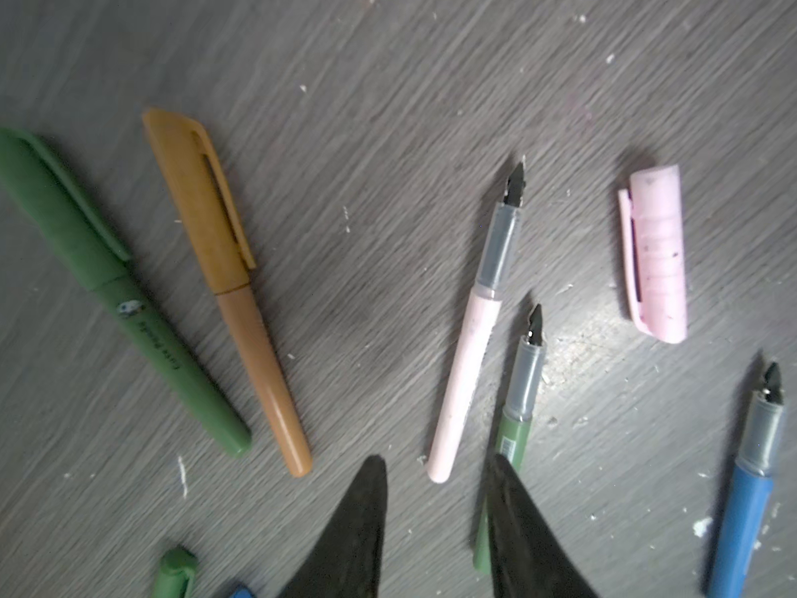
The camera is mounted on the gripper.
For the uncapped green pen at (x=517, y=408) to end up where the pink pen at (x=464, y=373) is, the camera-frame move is 2 cm left, 1 cm up and 0 cm back.
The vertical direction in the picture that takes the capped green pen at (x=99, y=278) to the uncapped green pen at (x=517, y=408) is down.
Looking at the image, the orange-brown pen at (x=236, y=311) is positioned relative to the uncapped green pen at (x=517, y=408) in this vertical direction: up.
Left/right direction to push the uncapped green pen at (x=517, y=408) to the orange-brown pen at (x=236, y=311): left.
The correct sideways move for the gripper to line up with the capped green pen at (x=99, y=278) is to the left.
